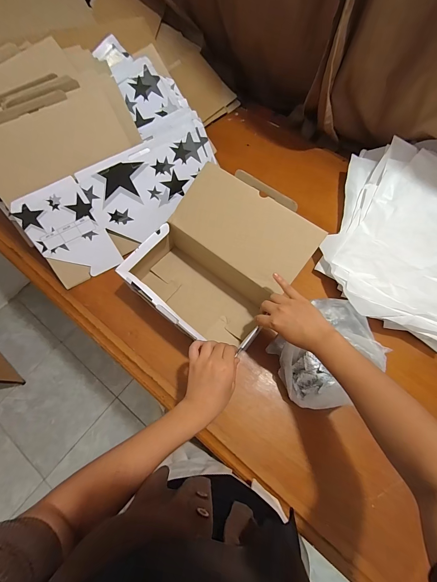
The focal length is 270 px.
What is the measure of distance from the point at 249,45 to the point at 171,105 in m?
0.343

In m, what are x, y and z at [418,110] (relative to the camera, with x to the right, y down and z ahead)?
(0.417, -0.378, 0.559)

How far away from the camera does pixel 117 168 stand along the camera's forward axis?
55.9cm

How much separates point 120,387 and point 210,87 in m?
1.218

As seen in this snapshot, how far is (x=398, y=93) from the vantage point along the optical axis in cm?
56.5

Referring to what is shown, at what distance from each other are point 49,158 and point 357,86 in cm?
69.1

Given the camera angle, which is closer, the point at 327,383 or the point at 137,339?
the point at 327,383

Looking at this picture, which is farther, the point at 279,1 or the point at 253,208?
the point at 279,1

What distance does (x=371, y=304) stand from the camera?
520 mm

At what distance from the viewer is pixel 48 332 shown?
4.240ft

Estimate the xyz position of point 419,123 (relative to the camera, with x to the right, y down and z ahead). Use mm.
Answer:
(432, -361, 577)

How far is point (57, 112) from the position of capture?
518 millimetres

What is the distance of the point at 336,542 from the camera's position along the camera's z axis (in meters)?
0.450

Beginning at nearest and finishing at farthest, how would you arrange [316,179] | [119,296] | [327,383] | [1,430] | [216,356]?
[216,356] → [327,383] → [119,296] → [316,179] → [1,430]

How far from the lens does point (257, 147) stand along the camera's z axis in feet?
2.494

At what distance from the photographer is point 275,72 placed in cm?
75.7

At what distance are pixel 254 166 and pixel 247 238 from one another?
1.094ft

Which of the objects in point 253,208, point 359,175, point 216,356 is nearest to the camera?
point 216,356

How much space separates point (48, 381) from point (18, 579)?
3.929 feet

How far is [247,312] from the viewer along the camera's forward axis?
1.869 feet

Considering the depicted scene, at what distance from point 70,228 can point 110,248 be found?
0.289 ft

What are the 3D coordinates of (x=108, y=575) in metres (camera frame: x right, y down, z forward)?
(-0.071, 0.184, 0.174)
